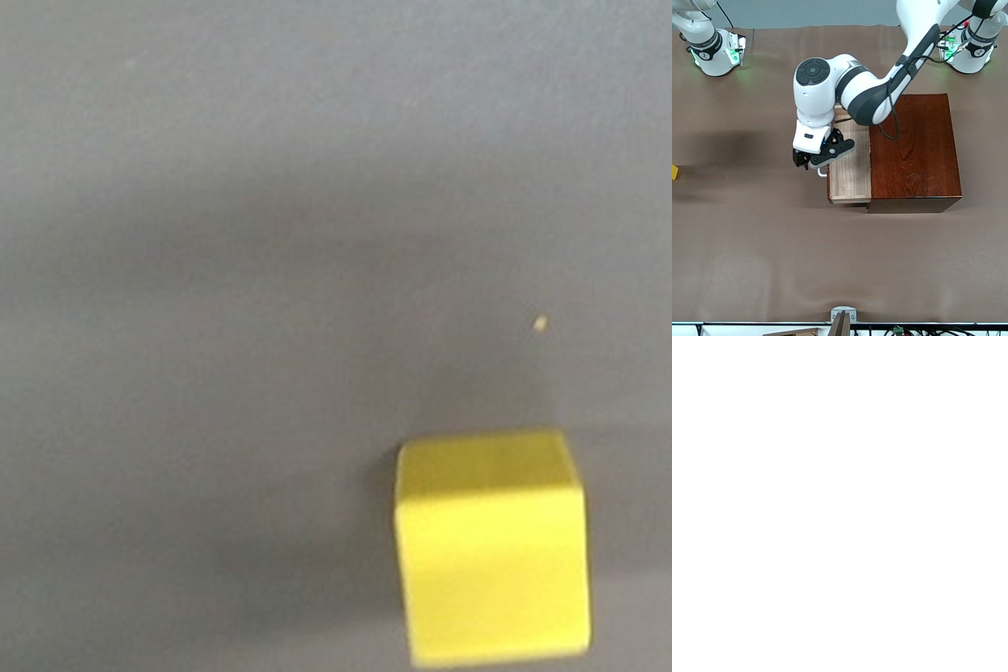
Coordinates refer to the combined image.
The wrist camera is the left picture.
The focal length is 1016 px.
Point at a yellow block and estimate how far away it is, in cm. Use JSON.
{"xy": [493, 547], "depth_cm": 26.3}
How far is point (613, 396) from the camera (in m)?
0.30
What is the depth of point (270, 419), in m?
0.30
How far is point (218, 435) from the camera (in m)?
0.30
